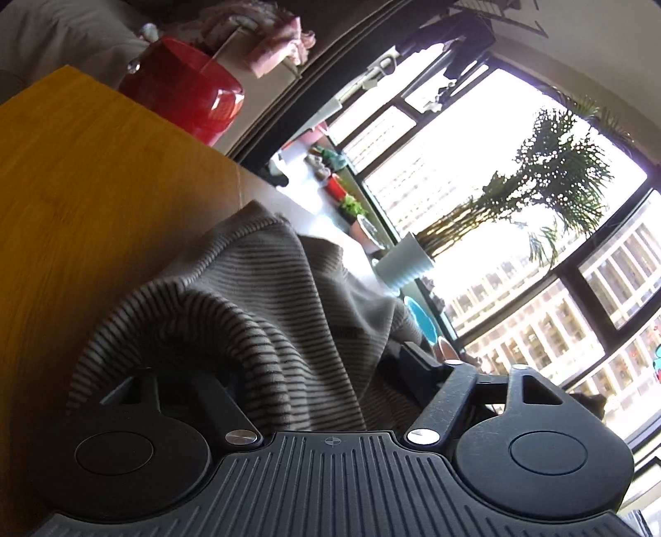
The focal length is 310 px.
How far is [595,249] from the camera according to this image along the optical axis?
4.883ft

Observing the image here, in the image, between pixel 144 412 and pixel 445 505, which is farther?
pixel 144 412

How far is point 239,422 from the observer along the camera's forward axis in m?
0.067

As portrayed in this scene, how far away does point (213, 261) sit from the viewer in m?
0.150

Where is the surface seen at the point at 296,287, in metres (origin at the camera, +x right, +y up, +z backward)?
(-0.018, -0.008, -0.161)

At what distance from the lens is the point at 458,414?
69 mm

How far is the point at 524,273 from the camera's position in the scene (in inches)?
74.24

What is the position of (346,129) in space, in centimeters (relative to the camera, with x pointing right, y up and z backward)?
(20.9, 197.0, -394.1)

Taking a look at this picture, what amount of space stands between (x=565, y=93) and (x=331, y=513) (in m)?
3.209

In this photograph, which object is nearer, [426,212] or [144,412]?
[144,412]

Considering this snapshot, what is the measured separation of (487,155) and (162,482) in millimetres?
3097

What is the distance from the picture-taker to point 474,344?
205.2 centimetres

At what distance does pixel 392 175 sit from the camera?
11.043 ft

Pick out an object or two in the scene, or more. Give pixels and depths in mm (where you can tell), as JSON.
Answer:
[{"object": "wooden table", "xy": [83, 186]}, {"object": "striped beige-and-black garment", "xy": [265, 298], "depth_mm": 151}]

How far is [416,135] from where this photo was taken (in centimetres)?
326.3

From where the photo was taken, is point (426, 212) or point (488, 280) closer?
point (488, 280)

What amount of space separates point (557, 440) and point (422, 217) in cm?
301.5

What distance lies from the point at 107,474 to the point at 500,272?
92.67 inches
